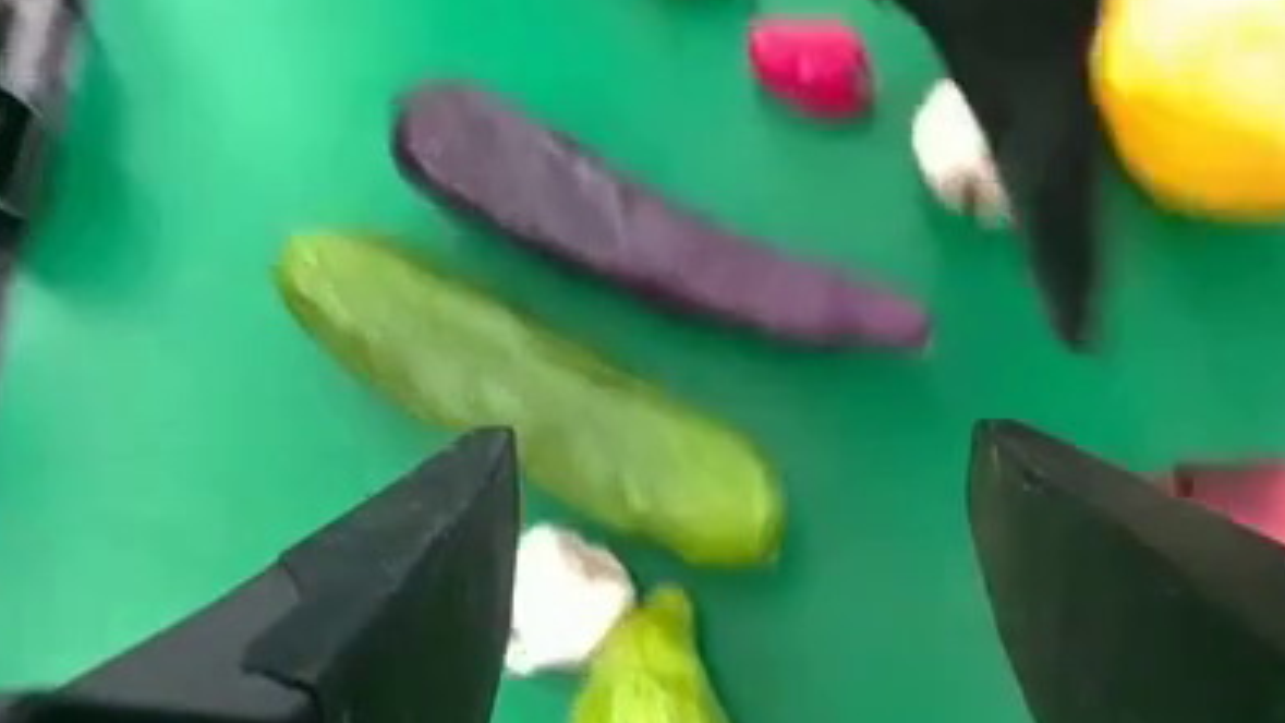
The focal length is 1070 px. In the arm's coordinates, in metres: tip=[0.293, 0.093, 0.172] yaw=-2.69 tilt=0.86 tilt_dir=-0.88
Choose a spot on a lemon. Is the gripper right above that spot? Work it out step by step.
Lemon: at (1234, 99)
Where the gripper would land: (853, 678)
Gap right in the picture ≈ 0.104 m
Gap up in the picture ≈ 0.123 m
Picture right, in the arm's axes = (cos(yaw), sin(yaw)) = (cos(-2.69), sin(-2.69)) = (-0.900, -0.436)
Picture up, in the arm's axes = (-sin(yaw), cos(yaw)) = (0.436, -0.900)
Move = gap right × picture right + gap up × picture up = 0.104 × (-0.900, -0.436) + 0.123 × (0.436, -0.900) = (-0.040, -0.156) m
New position = tip + move = (0.293, 0.093) + (-0.040, -0.156) = (0.253, -0.063) m
Distance to move = √((-0.040)² + (-0.156)²) = 0.161 m
Lined up (within 0.02 m)? 0.161 ≥ 0.02, so no
